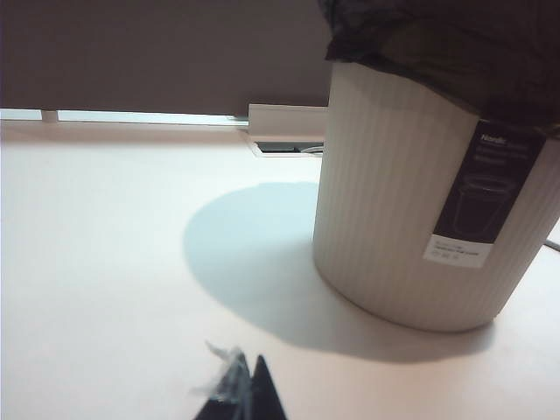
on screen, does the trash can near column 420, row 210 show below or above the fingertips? above
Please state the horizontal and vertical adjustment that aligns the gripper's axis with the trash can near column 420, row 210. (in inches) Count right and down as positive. (3.9, 2.0)
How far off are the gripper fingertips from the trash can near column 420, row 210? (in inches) 8.1
